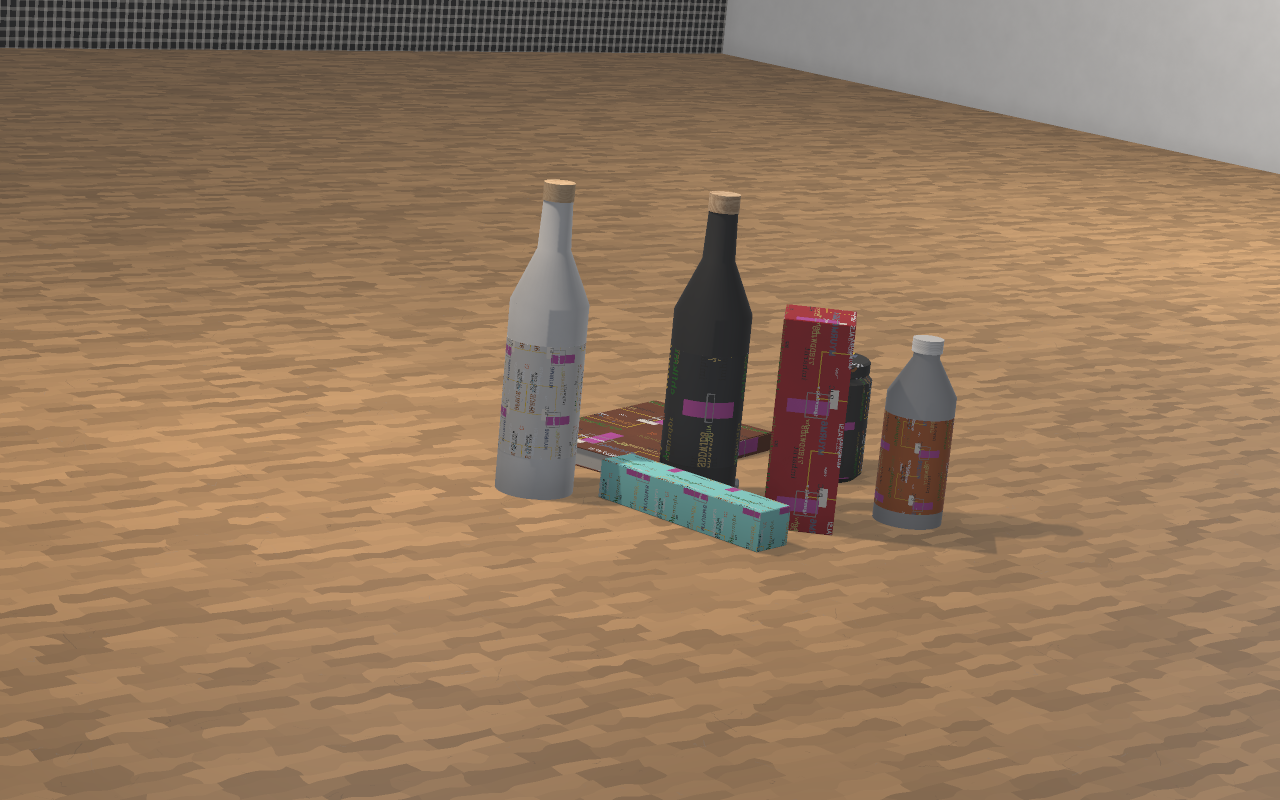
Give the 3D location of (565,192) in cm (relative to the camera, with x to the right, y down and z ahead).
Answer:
(-7.0, -19.5, 238.3)

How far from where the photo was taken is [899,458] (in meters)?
2.437

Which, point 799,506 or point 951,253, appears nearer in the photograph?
point 799,506

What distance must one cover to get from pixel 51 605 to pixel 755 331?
1426 millimetres

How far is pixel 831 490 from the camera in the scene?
2.393 m

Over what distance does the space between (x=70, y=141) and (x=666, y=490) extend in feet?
7.091

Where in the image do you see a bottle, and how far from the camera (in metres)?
(916, 441), 2.428 metres

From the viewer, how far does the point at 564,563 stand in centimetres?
224.2

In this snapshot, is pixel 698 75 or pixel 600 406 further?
pixel 698 75

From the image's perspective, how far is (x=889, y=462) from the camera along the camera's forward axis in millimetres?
2445

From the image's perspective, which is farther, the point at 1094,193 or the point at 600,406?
the point at 1094,193

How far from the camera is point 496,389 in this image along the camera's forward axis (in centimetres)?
284.2

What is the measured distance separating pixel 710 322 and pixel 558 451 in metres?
0.190

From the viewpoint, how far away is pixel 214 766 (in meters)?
1.728

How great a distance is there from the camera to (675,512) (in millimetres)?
2390

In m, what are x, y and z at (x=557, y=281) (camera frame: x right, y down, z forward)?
(-0.078, -0.111, 2.390)

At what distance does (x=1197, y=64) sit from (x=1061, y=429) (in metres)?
2.733

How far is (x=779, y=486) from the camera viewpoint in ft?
7.862
